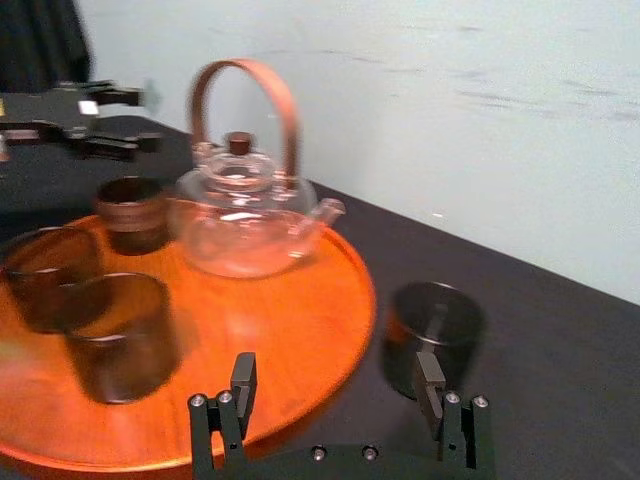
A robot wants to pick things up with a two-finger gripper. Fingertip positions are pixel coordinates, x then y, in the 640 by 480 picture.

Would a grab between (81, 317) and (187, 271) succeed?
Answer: No

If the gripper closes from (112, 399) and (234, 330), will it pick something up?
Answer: No

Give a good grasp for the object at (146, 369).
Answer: [[45, 358], [187, 314]]

